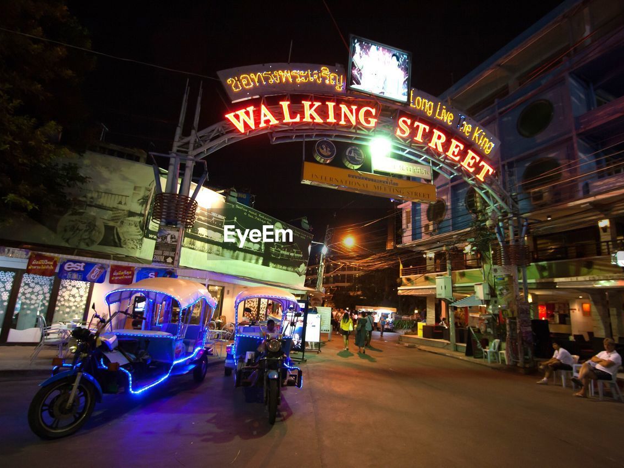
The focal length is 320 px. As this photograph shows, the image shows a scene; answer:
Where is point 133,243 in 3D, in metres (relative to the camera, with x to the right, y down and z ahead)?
(-7.43, 0.39, 13.44)

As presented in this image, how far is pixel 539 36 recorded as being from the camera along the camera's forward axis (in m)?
19.1

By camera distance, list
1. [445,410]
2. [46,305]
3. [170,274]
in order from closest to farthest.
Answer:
1. [445,410]
2. [170,274]
3. [46,305]

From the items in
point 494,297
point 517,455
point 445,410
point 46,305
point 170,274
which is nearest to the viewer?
point 517,455

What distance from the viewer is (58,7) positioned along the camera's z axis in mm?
9368

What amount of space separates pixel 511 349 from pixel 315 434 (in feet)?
35.1

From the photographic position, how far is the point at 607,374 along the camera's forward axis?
25.9 feet

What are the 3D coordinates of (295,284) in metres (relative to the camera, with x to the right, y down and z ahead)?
(-1.23, 3.60, 23.28)

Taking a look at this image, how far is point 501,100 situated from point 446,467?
22806 mm

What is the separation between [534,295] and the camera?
18.7 metres

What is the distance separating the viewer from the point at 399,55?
427 inches

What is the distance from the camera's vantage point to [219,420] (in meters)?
5.40

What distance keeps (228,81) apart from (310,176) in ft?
12.2

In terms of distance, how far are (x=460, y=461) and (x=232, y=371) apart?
262 inches

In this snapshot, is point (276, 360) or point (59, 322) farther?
point (59, 322)

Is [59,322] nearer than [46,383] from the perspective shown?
No

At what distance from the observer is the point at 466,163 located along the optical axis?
12.1 metres

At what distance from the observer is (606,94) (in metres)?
17.7

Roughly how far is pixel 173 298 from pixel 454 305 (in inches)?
590

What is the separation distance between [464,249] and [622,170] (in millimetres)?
8346

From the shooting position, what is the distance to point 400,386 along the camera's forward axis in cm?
856

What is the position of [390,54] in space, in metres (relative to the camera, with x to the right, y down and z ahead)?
(2.59, -5.95, 10.71)
